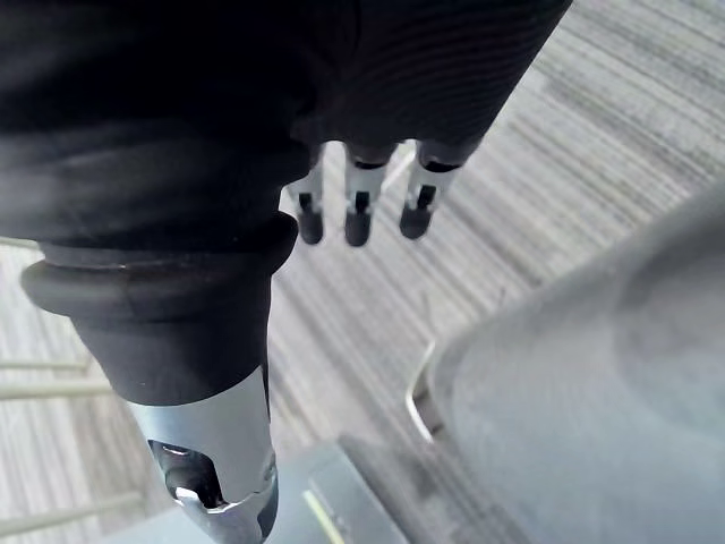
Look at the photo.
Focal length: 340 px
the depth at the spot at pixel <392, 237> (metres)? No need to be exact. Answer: Looks like 0.58 m.
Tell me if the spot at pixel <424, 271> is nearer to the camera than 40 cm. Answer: No.
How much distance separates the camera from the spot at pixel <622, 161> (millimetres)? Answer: It's about 433 mm away.
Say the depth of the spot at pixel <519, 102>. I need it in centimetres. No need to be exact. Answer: Looks like 50 cm.
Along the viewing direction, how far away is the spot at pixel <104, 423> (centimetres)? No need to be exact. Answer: About 97 cm.
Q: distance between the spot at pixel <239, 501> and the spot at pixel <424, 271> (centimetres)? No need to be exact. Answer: Somewhere around 50 cm.
